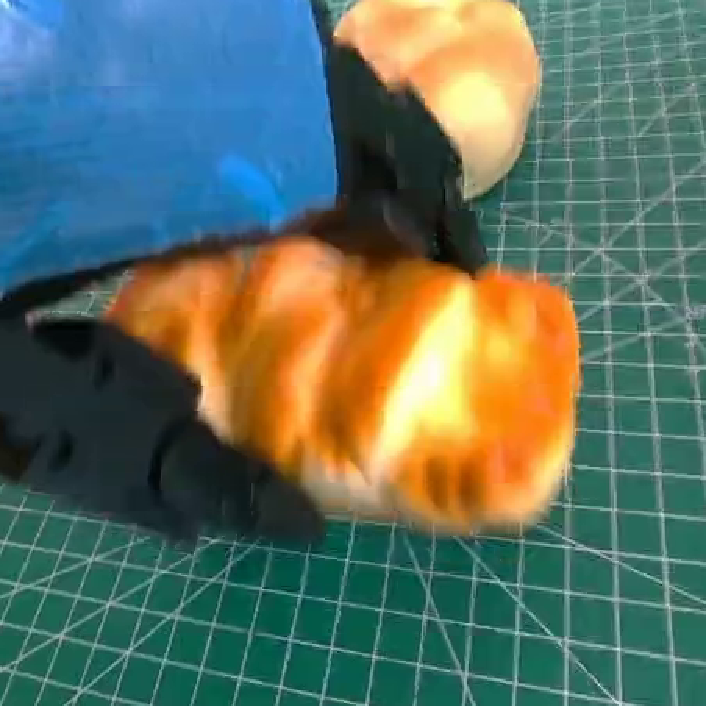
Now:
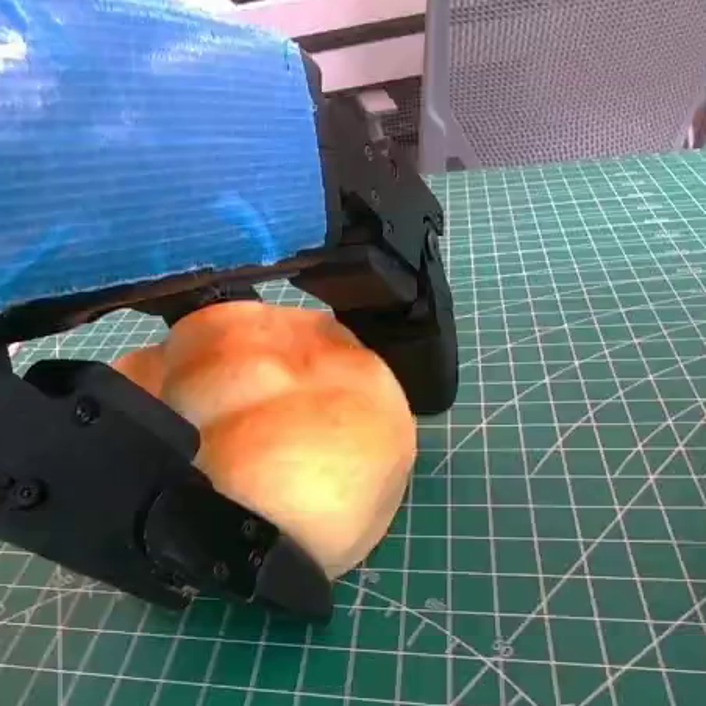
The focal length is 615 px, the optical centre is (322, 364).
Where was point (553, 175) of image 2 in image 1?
out of view
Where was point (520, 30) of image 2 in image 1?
out of view
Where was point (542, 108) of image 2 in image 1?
out of view
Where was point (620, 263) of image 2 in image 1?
out of view
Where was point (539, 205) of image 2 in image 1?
out of view
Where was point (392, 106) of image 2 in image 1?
out of view
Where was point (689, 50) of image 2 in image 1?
out of view
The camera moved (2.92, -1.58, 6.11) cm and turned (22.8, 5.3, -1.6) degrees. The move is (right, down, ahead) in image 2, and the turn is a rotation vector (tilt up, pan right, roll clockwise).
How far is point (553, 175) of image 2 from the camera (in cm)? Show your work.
In image 1: out of view, so can't triangulate
Depth ≈ 30.9 cm
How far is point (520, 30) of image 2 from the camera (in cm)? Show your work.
In image 1: out of view, so can't triangulate
Depth ≈ 69.6 cm
